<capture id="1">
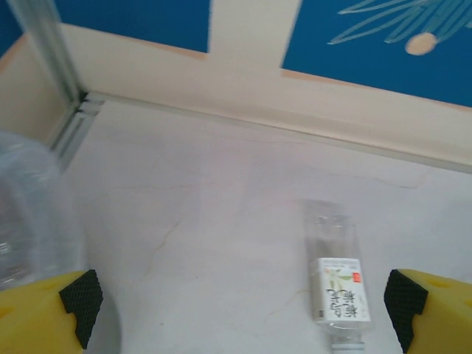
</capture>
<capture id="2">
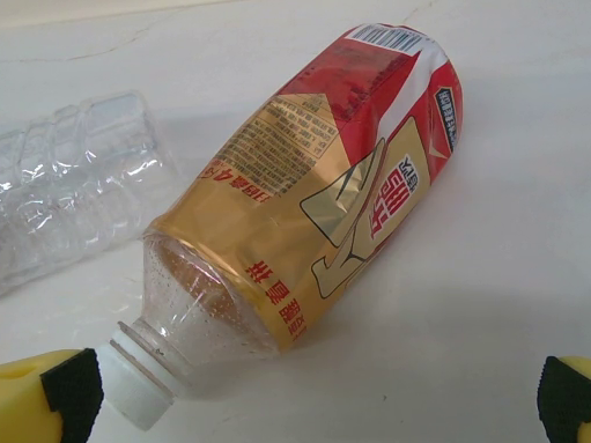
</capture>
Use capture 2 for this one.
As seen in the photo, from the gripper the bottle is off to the left.
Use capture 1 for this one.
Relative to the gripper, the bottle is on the right.
